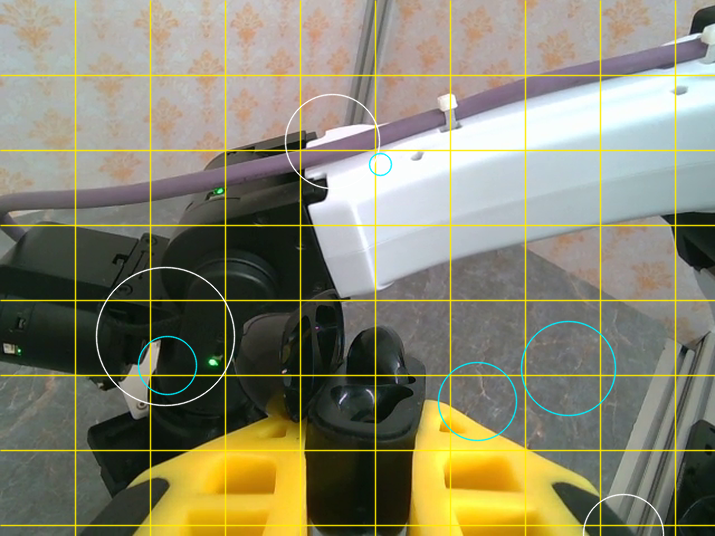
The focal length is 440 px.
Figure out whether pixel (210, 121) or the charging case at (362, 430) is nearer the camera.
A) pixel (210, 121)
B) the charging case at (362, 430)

B

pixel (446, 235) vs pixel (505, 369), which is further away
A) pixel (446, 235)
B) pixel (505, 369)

B

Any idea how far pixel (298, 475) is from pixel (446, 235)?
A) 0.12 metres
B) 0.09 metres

A

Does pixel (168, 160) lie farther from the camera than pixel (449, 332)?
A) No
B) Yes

B

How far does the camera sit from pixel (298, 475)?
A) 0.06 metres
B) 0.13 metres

A

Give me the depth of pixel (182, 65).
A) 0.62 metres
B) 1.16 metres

A

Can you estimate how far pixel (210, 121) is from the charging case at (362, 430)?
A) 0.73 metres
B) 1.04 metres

A

